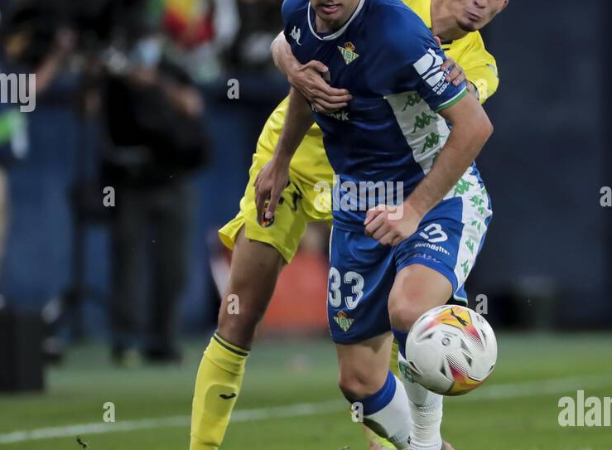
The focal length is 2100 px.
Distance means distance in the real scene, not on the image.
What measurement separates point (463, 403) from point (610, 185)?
10.1 meters

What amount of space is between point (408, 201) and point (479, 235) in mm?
531

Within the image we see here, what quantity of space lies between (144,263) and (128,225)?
50 cm

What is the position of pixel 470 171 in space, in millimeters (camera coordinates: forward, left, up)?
(8183, -643, 210)

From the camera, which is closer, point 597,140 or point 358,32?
point 358,32

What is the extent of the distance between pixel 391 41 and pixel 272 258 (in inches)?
46.1

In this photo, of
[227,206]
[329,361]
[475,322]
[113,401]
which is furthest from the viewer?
[227,206]

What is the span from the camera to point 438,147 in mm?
7773

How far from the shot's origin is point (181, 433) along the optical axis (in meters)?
11.3

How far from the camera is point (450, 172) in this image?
7.41m

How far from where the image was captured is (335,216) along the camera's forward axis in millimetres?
7992

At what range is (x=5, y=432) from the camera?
37.3 ft

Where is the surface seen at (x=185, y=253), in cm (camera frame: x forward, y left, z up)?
(1679, 96, -22)

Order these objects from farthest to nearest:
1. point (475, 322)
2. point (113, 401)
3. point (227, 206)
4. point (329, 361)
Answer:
point (227, 206) → point (329, 361) → point (113, 401) → point (475, 322)

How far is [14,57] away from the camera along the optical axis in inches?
718

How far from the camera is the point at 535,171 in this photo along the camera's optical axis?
22.8 metres

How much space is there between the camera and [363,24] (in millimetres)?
7454

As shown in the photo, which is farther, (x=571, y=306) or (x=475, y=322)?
(x=571, y=306)

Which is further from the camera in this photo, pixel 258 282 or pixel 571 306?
pixel 571 306

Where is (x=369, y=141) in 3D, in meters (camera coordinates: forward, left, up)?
(7.76, -0.24, 0.31)

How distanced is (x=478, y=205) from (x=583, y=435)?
3.45 meters

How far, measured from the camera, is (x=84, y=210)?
17.7m

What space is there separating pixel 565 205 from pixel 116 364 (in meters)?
7.69
